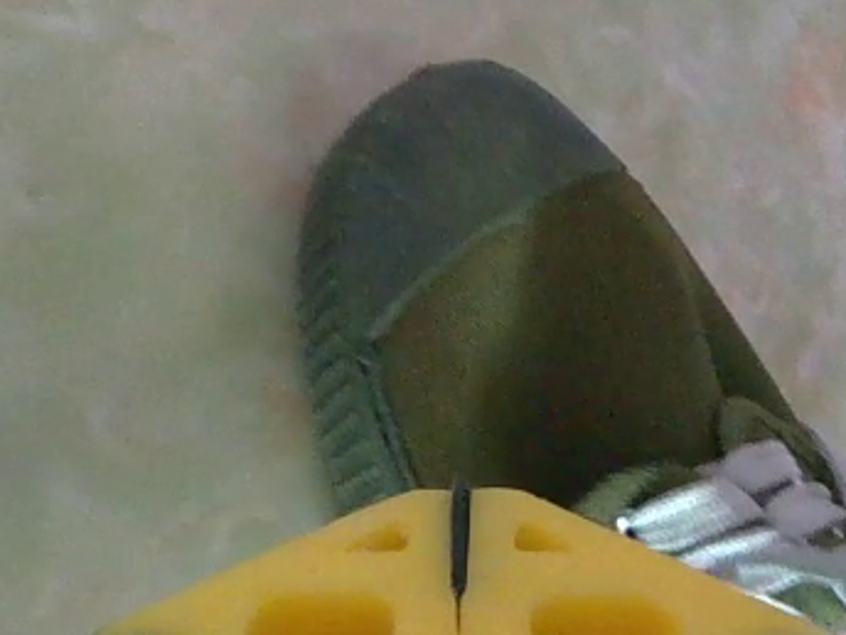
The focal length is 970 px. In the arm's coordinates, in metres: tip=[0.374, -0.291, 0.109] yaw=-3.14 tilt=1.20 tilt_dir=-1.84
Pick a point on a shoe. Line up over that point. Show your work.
Shoe: pixel (488, 284)
Going straight down, the gripper lands at: (147, 621)
Gap right in the picture ≈ 0.042 m
Gap up in the picture ≈ 0.059 m
Picture right, in the arm's axes = (cos(yaw), sin(yaw)) = (cos(-3.14), sin(-3.14)) = (-1.000, -0.002)
Picture up, in the arm's axes = (-sin(yaw), cos(yaw)) = (0.002, -1.000)
Move = gap right × picture right + gap up × picture up = 0.042 × (-1.000, -0.002) + 0.059 × (0.002, -1.000) = (-0.042, -0.059) m
Goal = tip + move = (0.374, -0.291) + (-0.042, -0.059) = (0.332, -0.350) m
Distance to move = √((-0.042)² + (-0.059)²) = 0.072 m
Already lined up (within 0.02 m)? 0.072 ≥ 0.02, so no
